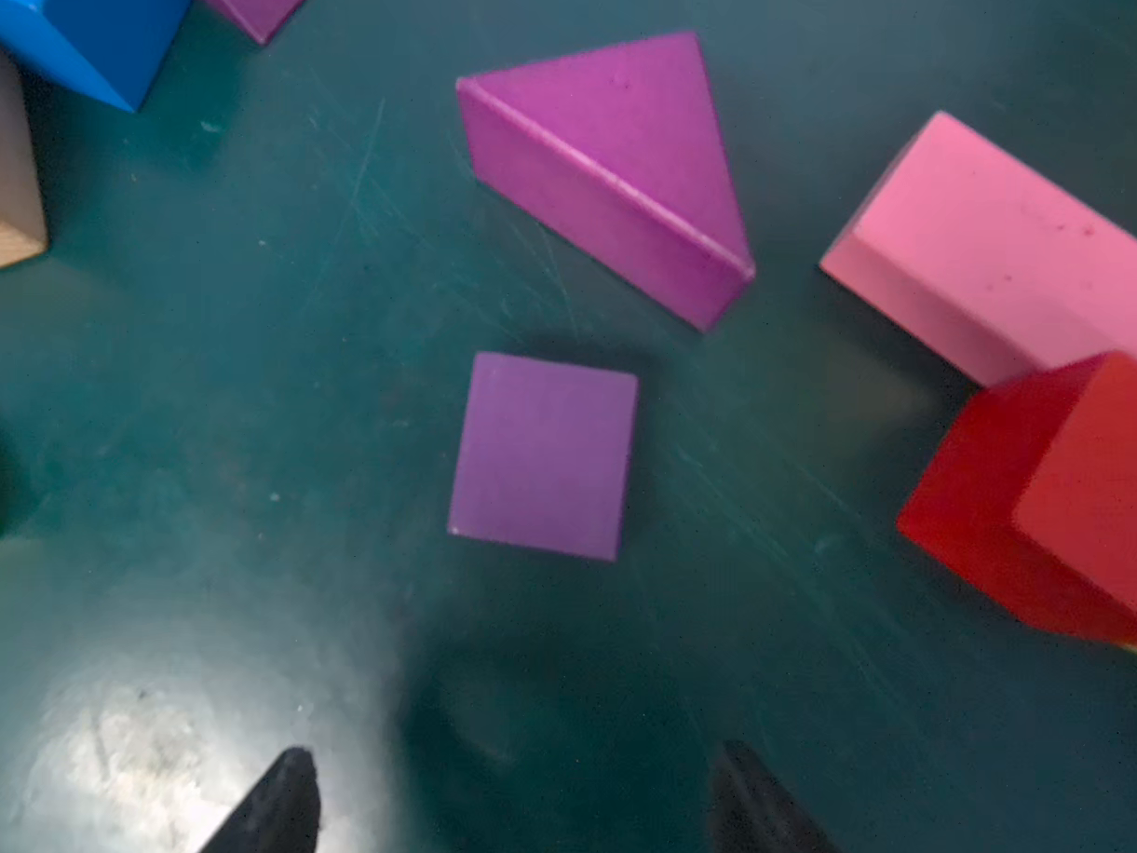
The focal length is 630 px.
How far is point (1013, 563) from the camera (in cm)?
9.8
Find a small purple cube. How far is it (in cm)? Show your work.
Position in the image: (551, 415)
Edges: (531, 547), (559, 363)
Span in the image = √((559 − 531)² + (547 − 363)²) = 186 px
True span ≈ 3.0 cm
Distance = focal length × true span ÷ span in the image = 630 × 3.0 ÷ 186 = 10.2 cm
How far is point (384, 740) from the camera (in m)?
0.12
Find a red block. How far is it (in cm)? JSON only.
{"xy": [1098, 497], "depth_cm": 8.9}
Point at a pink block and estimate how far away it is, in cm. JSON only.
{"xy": [986, 261], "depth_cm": 11.0}
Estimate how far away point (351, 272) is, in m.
0.13
